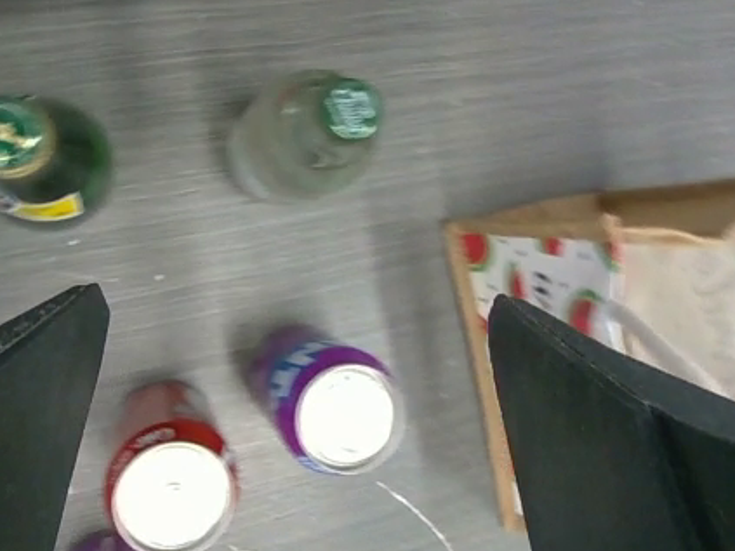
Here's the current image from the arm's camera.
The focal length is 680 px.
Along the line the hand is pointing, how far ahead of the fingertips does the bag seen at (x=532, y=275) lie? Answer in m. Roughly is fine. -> roughly 0.15 m
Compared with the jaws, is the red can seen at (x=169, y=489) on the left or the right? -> left
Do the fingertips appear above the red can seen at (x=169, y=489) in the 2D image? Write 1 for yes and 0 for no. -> 1
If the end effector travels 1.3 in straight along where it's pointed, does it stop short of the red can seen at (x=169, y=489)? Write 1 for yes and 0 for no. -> 0
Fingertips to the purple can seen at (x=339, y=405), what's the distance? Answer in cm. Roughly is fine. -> roughly 20 cm
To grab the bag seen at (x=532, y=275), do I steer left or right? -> right
